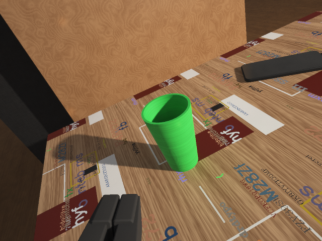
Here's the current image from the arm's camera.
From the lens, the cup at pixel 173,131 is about 25.8 cm away.
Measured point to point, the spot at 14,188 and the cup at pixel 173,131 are 157.8 cm apart.
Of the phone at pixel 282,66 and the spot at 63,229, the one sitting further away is the phone at pixel 282,66.
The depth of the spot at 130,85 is 89.7 cm.
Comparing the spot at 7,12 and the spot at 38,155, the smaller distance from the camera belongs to the spot at 7,12.
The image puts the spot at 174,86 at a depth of 52.9 cm.
